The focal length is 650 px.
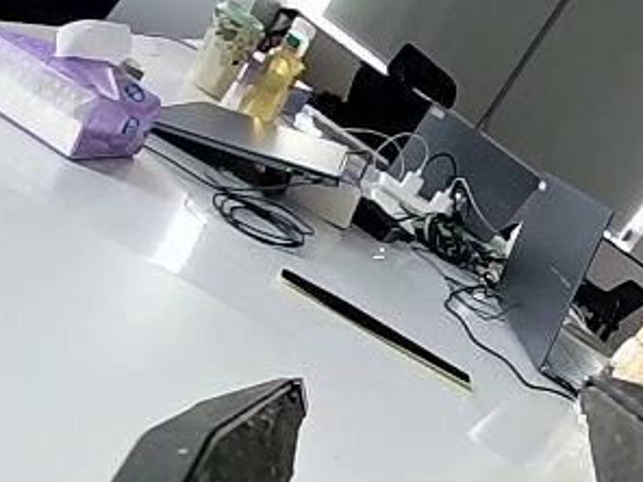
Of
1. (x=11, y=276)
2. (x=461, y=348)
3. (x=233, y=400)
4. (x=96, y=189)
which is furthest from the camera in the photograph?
(x=461, y=348)

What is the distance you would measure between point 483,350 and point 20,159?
0.528 m

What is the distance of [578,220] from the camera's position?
884 millimetres

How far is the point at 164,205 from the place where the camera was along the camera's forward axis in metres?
0.619

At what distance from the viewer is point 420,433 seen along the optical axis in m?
0.483

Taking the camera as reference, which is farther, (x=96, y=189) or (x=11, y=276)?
(x=96, y=189)

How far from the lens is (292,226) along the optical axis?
0.793 m

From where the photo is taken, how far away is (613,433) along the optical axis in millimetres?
79

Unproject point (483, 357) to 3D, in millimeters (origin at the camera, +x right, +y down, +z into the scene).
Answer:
(195, 139, 770)

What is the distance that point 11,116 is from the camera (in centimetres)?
59.0

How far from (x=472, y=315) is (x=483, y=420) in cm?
35.9

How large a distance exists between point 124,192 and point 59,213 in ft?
0.370

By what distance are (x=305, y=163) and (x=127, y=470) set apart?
2.459 ft

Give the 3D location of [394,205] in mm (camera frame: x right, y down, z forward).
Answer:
(146, -70, 1329)

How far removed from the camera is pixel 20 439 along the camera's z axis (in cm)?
27.4

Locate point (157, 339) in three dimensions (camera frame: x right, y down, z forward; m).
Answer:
(-0.094, 0.059, 0.400)

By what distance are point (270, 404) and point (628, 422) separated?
0.046 m

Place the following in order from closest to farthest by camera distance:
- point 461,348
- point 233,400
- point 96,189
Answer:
point 233,400
point 96,189
point 461,348

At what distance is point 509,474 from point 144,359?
305 mm

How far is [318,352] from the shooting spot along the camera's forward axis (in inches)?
20.23

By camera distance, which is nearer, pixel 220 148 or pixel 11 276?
pixel 11 276

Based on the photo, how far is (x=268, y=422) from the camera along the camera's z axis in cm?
8.6
